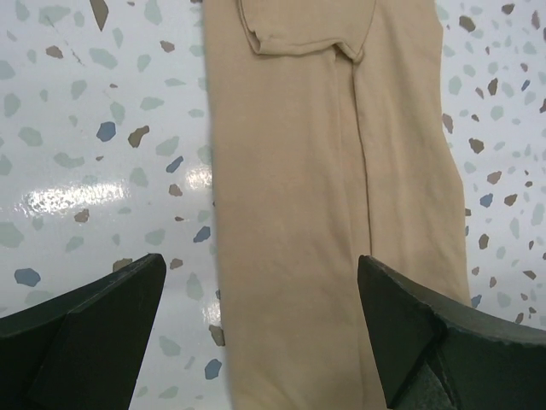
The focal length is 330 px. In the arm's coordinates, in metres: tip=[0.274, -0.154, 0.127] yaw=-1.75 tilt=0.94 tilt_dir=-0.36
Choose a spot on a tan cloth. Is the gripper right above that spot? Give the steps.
Tan cloth: pixel (334, 170)
Going straight down, the gripper lands at: (229, 250)
Error right in the image ≈ 0.089 m
Error up in the image ≈ 0.067 m
Image right, in the arm's axes = (cos(yaw), sin(yaw)) = (cos(-1.75), sin(-1.75)) = (-0.178, -0.984)
Image up, in the arm's axes = (-sin(yaw), cos(yaw)) = (0.984, -0.178)
Move = error right × image right + error up × image up = 0.089 × (-0.178, -0.984) + 0.067 × (0.984, -0.178) = (0.050, -0.100) m
Goal = tip + move = (0.274, -0.154) + (0.050, -0.100) = (0.324, -0.254) m
Length of the move = √(0.050² + (-0.100)²) = 0.112 m
Lined up (within 0.02 m)? 0.112 ≥ 0.02, so no
